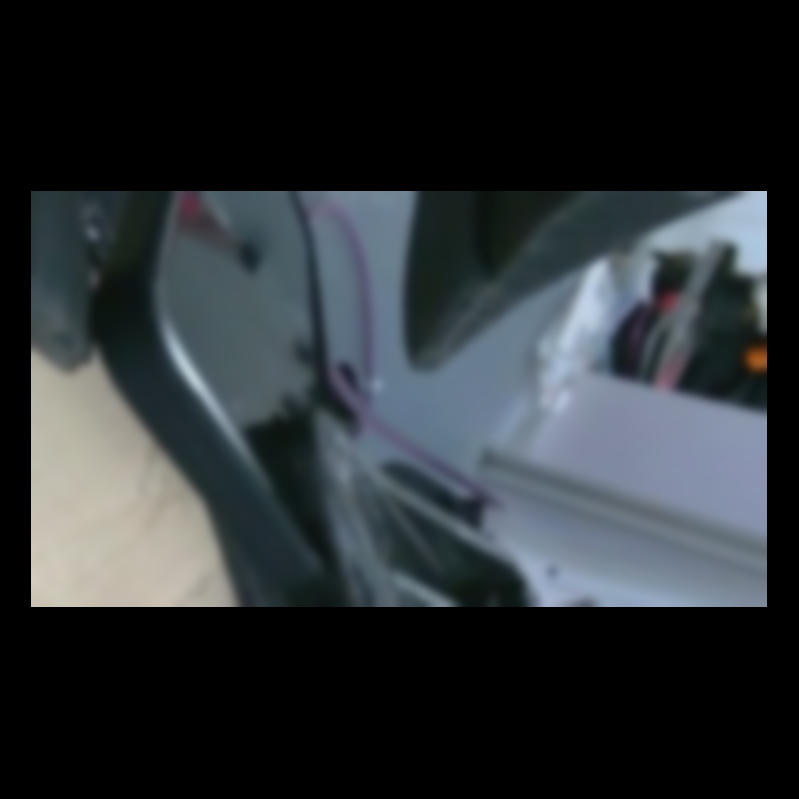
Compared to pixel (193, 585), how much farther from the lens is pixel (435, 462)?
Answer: Approximately 24.8 cm.
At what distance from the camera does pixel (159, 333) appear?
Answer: Approximately 13.3 cm.
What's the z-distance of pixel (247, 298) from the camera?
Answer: Approximately 17.6 cm.
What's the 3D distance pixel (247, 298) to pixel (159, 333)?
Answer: Approximately 4.5 cm.
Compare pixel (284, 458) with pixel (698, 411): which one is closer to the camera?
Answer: Pixel (284, 458).
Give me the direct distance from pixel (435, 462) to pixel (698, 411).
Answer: Approximately 47.1 cm.
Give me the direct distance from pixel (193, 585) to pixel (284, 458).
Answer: Approximately 41.5 cm.
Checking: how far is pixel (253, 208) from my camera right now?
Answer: Approximately 20.5 cm.
